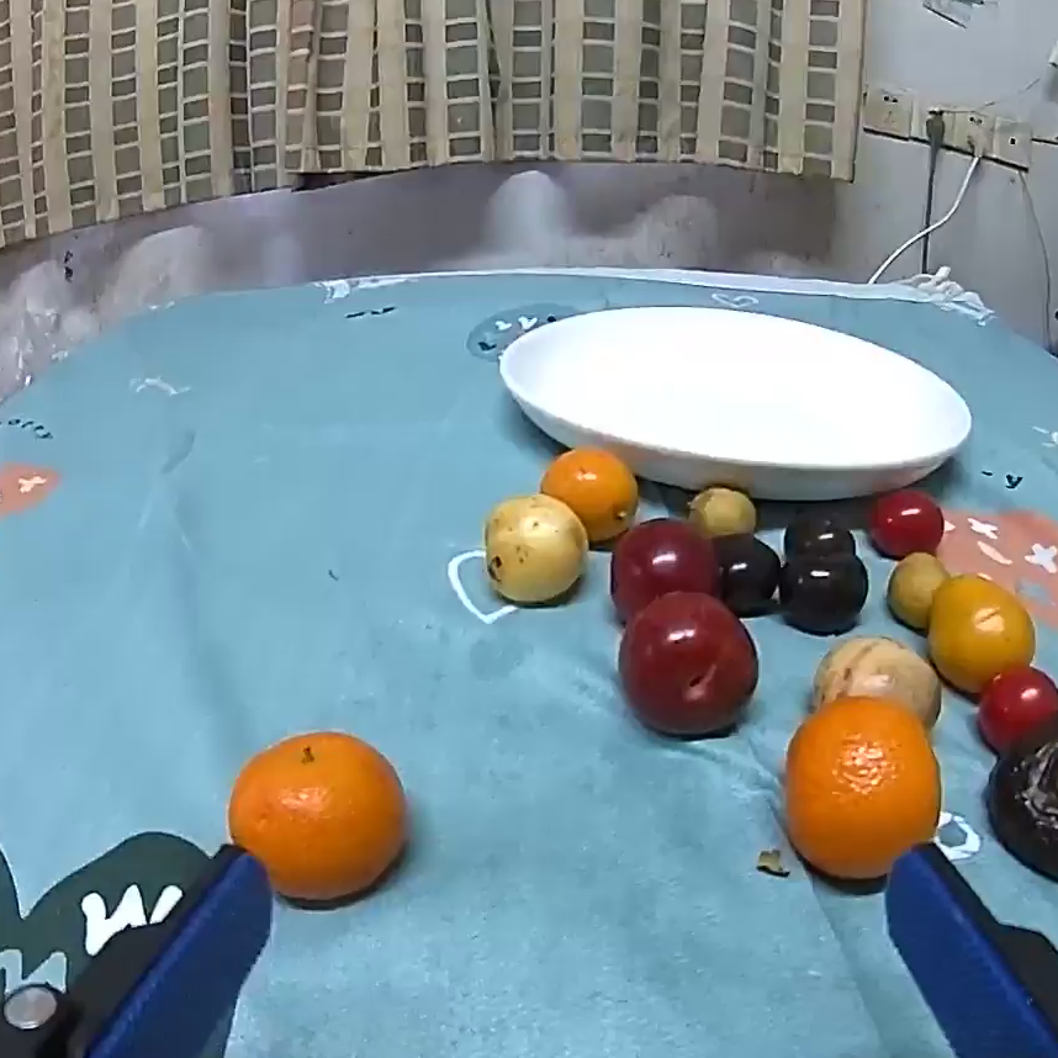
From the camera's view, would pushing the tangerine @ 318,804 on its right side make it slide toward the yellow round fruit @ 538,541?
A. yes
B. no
B
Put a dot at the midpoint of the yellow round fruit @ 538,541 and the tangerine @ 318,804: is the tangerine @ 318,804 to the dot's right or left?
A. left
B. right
A
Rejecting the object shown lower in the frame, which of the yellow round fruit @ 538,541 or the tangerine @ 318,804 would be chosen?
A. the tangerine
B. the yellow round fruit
B
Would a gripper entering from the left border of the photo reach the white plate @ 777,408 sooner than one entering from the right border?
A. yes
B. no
B
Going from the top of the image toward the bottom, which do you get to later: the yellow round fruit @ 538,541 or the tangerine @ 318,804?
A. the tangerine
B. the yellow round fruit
A
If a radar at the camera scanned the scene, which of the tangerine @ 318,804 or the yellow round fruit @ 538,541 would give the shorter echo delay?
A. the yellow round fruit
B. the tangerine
B
